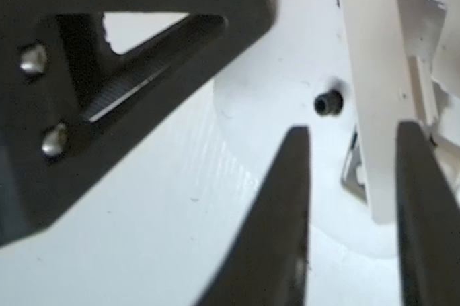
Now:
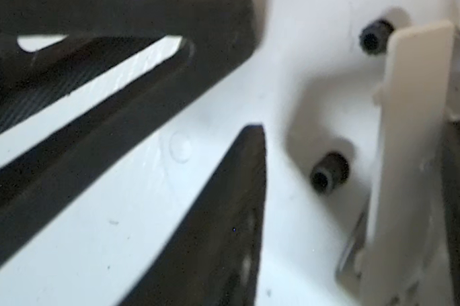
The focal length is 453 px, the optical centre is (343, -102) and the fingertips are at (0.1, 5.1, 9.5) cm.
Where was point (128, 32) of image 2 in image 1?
[184, 12]
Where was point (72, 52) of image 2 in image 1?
[148, 47]
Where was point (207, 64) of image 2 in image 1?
[238, 33]
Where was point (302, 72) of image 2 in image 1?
[306, 38]
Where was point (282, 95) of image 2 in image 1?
[294, 56]
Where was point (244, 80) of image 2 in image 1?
[267, 48]
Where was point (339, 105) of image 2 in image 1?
[332, 56]
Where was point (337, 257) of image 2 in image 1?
[341, 167]
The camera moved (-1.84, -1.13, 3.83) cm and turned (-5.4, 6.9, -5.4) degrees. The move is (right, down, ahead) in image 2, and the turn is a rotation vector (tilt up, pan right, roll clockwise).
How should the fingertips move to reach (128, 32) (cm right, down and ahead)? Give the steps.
Same point in image 1: (184, 12)
Lens distortion: small
Without the rotation = (184, 12) rotated by (5.4, -6.9, 5.4) degrees = (115, -46)
Parallax in y = -46 - 32 = -78 px
Pixels from centre = -46 - (-102) = 56 px
Depth = (focal length * move down - pixels from centre * move ahead) / parallax = (453 * (-1.13) - 56 * 3.83) / (-78) = (-511.89 - 214.48) / (-78) = -726.37 / (-78) = 9.3 cm
Right of the camera ~ -4.5 cm
Down from the camera ~ 2.6 cm
Offset = (right, down, depth) - fingertips = (-4.5, 2.6, 9.3) - (0.1, 5.1, 9.5) = (-4.6, -2.5, -0.2) cm
Between the fingers? no
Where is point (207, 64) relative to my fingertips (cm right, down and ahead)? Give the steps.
Same point in image 1: (238, 33)
Lens distortion: small
Without the rotation = (238, 33) rotated by (5.4, -6.9, 5.4) degrees = (171, -21)
Parallax in y = -21 - 64 = -85 px
Pixels from centre = -21 - (-102) = 81 px
Depth = (focal length * move down - pixels from centre * move ahead) / parallax = (453 * (-1.13) - 81 * 3.83) / (-85) = (-511.89 - 310.23) / (-85) = -822.12 / (-85) = 9.7 cm
Right of the camera ~ -2.9 cm
Down from the camera ~ 3.3 cm
Offset = (right, down, depth) - fingertips = (-2.9, 3.3, 9.7) - (0.1, 5.1, 9.5) = (-3.0, -1.8, 0.2) cm
Between the fingers? maybe
